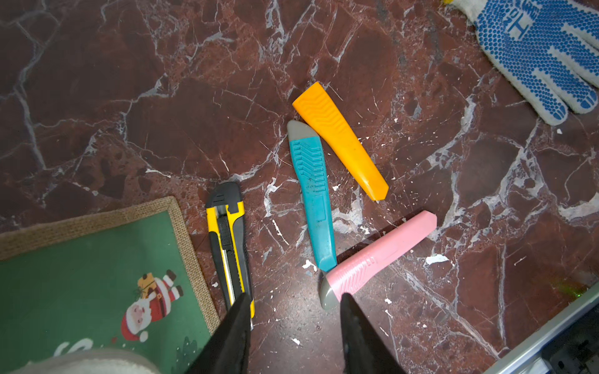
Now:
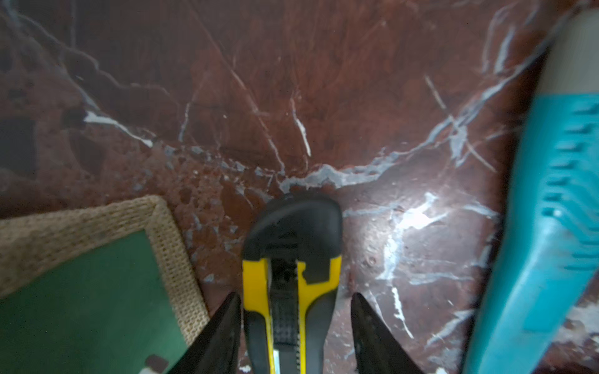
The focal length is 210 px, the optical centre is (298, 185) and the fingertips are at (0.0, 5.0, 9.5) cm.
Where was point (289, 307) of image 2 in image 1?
[226, 227]
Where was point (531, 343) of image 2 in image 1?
[323, 227]
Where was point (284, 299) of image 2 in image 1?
[223, 225]
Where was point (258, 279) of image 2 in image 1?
[212, 216]
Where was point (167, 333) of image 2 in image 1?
[175, 260]
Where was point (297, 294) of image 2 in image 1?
[227, 220]
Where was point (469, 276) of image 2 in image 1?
[300, 208]
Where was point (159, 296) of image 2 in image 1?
[173, 240]
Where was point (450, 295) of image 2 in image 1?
[296, 219]
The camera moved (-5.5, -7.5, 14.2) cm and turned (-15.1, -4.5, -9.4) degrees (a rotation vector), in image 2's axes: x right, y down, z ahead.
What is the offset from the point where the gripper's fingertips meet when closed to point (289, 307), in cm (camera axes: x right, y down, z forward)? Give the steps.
In image 1: (226, 227)
Lens distortion: small
Without the rotation = (226, 227) rotated by (15.1, 4.5, 9.4) degrees = (243, 160)
Parallax in y = 160 - 307 = -147 px
Pixels from centre = 160 - 185 = -25 px
Depth = (focal length · move down - pixels from centre · move ahead) / parallax = (210 · (-7.5) - (-25) · 14.2) / (-147) = (-1575 - (-355)) / (-147) = -1220 / (-147) = 8.3 cm
Right of the camera ≈ -0.4 cm
Down from the camera ≈ 4.5 cm
From the fingertips = (right, down, depth) - fingertips = (-0.4, 4.5, 8.3) - (0.0, 5.0, 9.5) = (-0.4, -0.5, -1.2) cm
Between the fingers? maybe
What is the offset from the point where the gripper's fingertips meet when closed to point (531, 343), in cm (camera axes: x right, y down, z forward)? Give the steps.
In image 1: (323, 227)
Lens distortion: small
Without the rotation = (323, 227) rotated by (15.1, 4.5, 9.4) degrees = (337, 176)
Parallax in x = 337 - 531 = -194 px
Pixels from centre = 337 - 298 = 39 px
Depth = (focal length · move right - pixels from centre · move ahead) / parallax = (210 · (-5.5) - 39 · 14.2) / (-194) = (-1155 - 553.8) / (-194) = -1708.8 / (-194) = 8.8 cm
Right of the camera ≈ 9.8 cm
Down from the camera ≈ 6.2 cm
From the fingertips = (right, down, depth) - fingertips = (9.8, 6.2, 8.8) - (0.0, 5.0, 9.5) = (9.8, 1.2, -0.7) cm
Between the fingers? no
